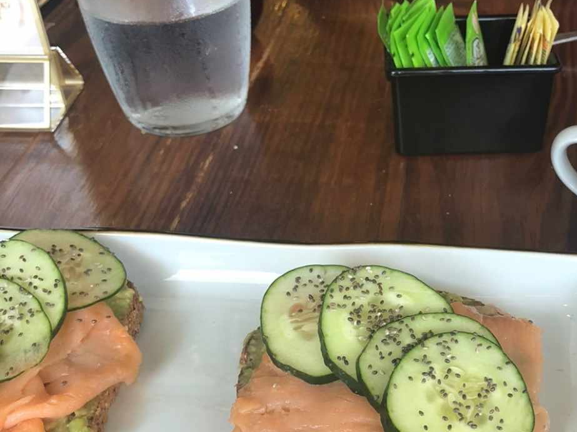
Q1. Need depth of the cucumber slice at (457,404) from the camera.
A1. Around 41.5 centimeters.

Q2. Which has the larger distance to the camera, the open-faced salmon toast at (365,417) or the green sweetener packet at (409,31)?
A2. The green sweetener packet.

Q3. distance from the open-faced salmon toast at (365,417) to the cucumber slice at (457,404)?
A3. Around 3.8 centimeters.

